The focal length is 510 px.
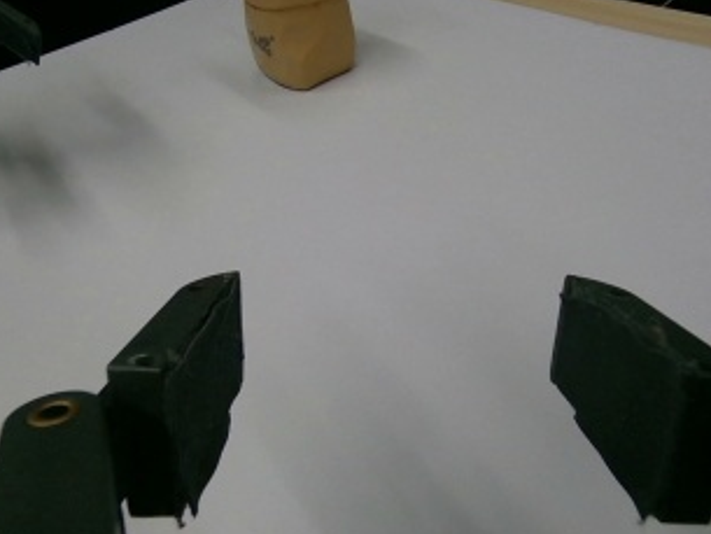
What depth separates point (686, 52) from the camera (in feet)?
1.088

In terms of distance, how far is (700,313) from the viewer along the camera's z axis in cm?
19.6

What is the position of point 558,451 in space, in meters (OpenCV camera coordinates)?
(0.067, 0.061, 0.168)

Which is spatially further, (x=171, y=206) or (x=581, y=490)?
(x=171, y=206)

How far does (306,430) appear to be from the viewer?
187 mm

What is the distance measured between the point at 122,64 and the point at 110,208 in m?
0.231

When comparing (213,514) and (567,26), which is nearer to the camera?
(213,514)

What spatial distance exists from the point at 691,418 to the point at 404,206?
0.205 metres

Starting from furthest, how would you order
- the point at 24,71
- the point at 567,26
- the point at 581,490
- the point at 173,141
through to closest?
1. the point at 24,71
2. the point at 567,26
3. the point at 173,141
4. the point at 581,490

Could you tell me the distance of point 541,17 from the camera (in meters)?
0.401

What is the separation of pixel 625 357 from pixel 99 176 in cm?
34.1

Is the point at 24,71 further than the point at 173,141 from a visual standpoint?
Yes

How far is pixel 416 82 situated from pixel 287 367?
0.236 m

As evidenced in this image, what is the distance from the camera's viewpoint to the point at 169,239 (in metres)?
0.278

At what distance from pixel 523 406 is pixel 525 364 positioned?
1.8 centimetres

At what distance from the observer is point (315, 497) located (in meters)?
0.169

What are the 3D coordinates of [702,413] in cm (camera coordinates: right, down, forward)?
(4.6, 2.0, 6.8)

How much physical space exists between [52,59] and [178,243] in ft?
1.200

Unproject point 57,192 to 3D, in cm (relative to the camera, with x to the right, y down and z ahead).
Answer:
(-19.6, -4.9, 32.9)

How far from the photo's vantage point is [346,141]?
1.040ft

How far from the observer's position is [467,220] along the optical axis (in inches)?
9.86

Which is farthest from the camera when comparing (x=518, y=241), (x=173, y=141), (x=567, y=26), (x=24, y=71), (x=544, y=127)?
(x=24, y=71)

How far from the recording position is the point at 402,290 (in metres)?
0.226
